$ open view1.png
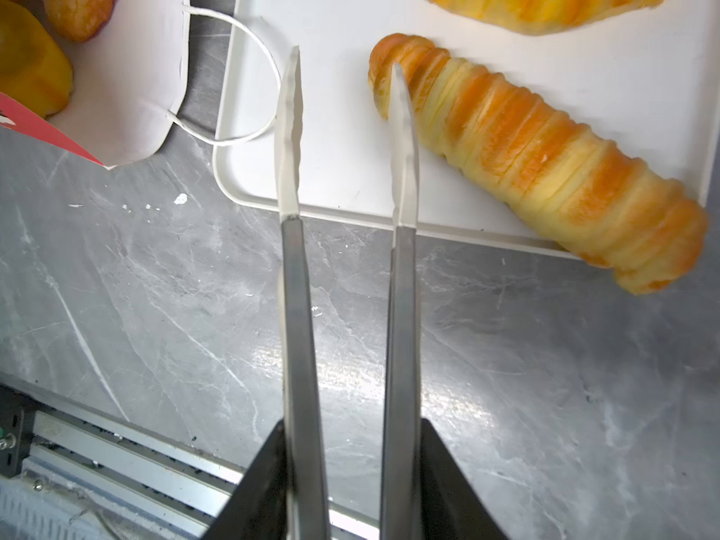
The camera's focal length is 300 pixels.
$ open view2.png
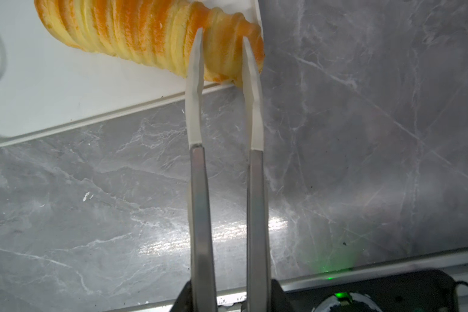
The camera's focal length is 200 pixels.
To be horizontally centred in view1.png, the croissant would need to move left.
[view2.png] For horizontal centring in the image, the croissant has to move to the right.
